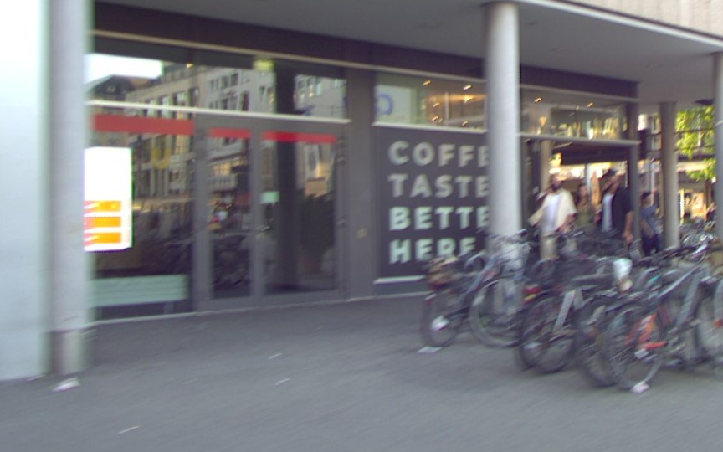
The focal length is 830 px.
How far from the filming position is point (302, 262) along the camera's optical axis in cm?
1434

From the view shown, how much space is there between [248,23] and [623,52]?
6.28m

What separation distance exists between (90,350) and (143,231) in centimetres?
1281

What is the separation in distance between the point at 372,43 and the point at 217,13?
8.18ft

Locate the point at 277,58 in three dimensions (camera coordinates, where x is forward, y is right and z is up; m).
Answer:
(12.17, -1.18, 2.33)

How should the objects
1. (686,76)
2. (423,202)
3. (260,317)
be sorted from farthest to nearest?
(686,76), (423,202), (260,317)

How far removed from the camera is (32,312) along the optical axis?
724cm

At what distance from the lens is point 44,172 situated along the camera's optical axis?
7328 mm

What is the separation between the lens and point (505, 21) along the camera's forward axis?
10.1 metres

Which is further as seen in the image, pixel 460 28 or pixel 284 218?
pixel 284 218

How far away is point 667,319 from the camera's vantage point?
20.8ft

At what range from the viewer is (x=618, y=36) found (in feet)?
40.4

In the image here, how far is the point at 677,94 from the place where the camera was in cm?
1829

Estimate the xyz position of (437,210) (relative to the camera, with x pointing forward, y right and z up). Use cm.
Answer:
(1339, 125, 25)

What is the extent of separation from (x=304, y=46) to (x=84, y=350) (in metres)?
5.47

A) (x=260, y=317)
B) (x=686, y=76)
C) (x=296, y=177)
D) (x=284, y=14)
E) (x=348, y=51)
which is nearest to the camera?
(x=260, y=317)

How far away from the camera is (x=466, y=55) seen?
13.8 metres

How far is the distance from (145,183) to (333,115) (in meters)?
9.84

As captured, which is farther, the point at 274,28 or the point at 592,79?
the point at 592,79

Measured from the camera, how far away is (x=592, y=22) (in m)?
11.4

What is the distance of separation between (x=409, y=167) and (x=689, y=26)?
4772mm

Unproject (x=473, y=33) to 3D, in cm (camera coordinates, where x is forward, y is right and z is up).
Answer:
(1229, 168, 277)

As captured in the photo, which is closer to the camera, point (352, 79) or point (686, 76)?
point (352, 79)
